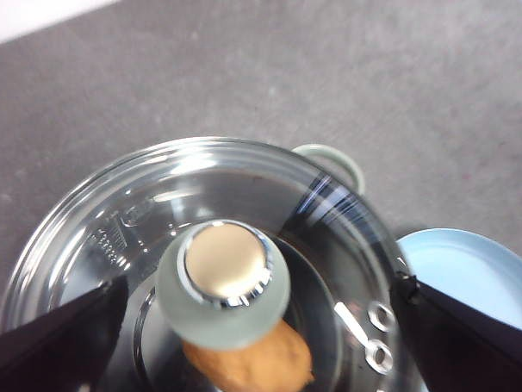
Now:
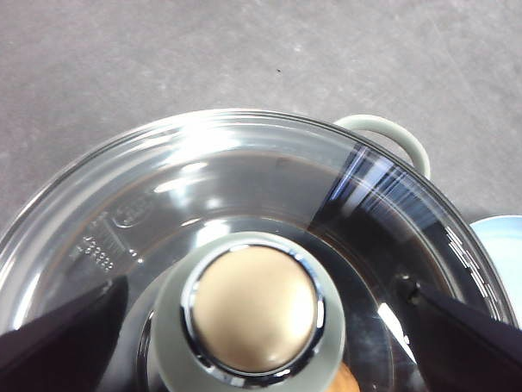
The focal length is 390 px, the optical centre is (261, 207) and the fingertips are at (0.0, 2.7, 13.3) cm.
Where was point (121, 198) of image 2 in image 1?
[127, 201]
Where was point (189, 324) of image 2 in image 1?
[184, 268]
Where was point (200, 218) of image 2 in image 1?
[189, 223]
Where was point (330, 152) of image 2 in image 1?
[288, 171]
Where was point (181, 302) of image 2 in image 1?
[178, 257]
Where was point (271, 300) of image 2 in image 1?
[236, 255]
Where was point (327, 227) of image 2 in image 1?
[293, 234]
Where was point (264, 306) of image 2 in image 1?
[232, 259]
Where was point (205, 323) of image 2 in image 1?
[194, 268]
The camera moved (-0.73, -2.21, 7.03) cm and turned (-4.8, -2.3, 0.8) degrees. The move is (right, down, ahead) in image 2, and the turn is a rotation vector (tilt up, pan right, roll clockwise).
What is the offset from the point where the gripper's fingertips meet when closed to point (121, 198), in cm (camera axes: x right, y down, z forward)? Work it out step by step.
Match in image 1: (127, 201)
Lens distortion: small
With the camera's turn undone = (127, 201) rotated by (4.8, 2.3, -0.8) degrees = (143, 170)
Shift in y = 170 − 198 = -28 px
Pixels from centre = 170 − 207 = -37 px
Depth = (focal length × move down − pixels from centre × move ahead) / shift = (390 × (-2.21) − (-37) × 7.03) / (-28) = (-861.9 − (-260.11)) / (-28) = -601.79 / (-28) = 21.5 cm
Right of the camera = (x − centre x) × depth / focal length = (121 − 261) × 21.5 / 390 = -7.7 cm
Down from the camera = (y − centre y) × depth / focal length = (198 − 207) × 21.5 / 390 = -0.5 cm
From the fingertips = (right, down, depth) − fingertips = (-7.7, -0.5, 21.5) − (0.0, 2.7, 13.3) = (-7.7, -3.2, 8.2) cm
Between the fingers? no
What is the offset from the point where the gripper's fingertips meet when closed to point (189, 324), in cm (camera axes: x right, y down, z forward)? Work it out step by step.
Match in image 1: (184, 268)
Lens distortion: small
With the camera's turn undone = (184, 268) rotated by (4.8, 2.3, -0.8) degrees = (201, 236)
Shift in y = 236 − 324 = -88 px
Pixels from centre = 236 − 207 = 29 px
Depth = (focal length × move down − pixels from centre × move ahead) / shift = (390 × (-2.21) − 29 × 7.03) / (-88) = (-861.9 − 203.87) / (-88) = -1065.77 / (-88) = 12.1 cm
Right of the camera = (x − centre x) × depth / focal length = (189 − 261) × 12.1 / 390 = -2.2 cm
Down from the camera = (y − centre y) × depth / focal length = (324 − 207) × 12.1 / 390 = 3.6 cm
From the fingertips = (right, down, depth) − fingertips = (-2.2, 3.6, 12.1) − (0.0, 2.7, 13.3) = (-2.2, 0.9, -1.2) cm
Between the fingers? maybe
